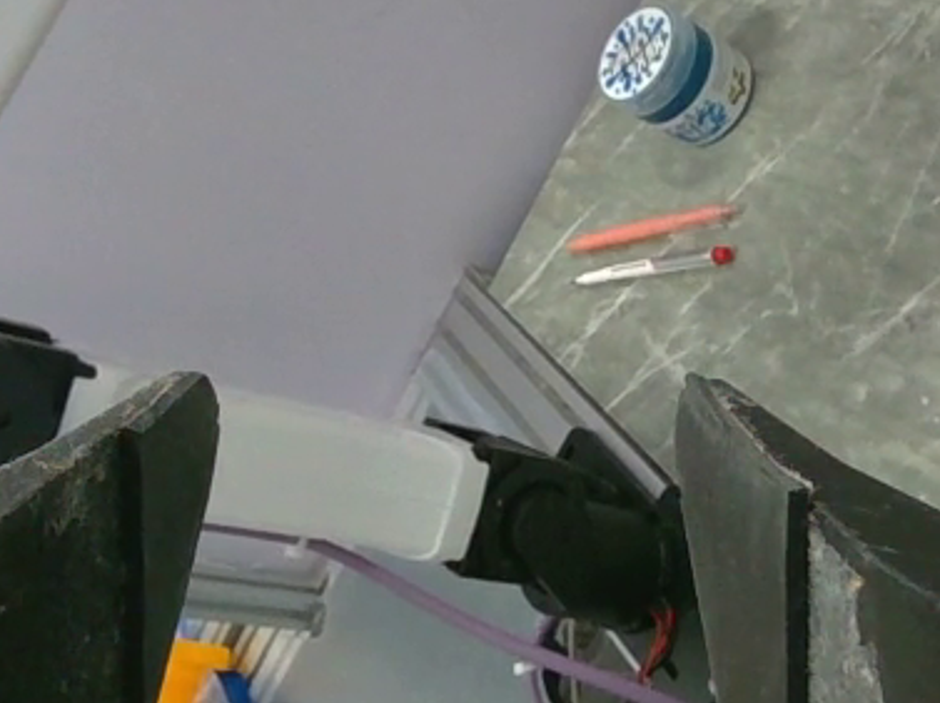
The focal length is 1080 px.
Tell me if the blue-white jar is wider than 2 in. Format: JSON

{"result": true}

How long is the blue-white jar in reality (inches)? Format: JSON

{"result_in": 3.6}

